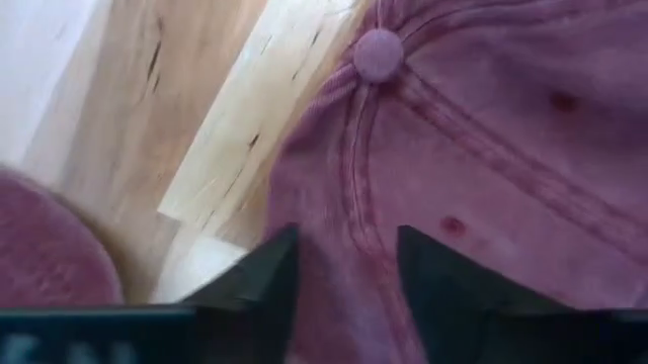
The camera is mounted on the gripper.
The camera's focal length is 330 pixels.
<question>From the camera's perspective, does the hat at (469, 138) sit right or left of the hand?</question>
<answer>right</answer>
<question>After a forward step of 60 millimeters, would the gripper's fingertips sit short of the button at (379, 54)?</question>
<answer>no</answer>
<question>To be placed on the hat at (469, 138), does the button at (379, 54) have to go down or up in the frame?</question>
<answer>down</answer>
